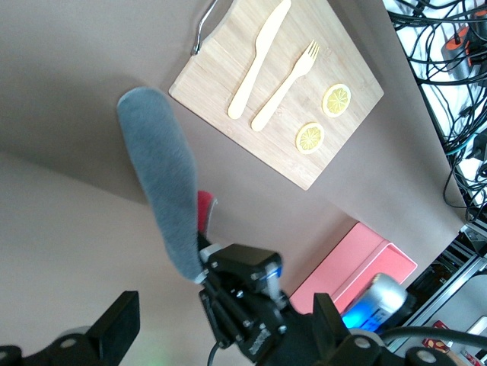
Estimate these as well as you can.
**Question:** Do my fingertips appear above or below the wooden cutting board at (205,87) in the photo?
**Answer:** below

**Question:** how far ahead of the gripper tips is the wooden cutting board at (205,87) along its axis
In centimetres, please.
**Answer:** 27.6 centimetres

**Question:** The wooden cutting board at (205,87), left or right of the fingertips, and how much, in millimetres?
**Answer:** 48 millimetres to the left

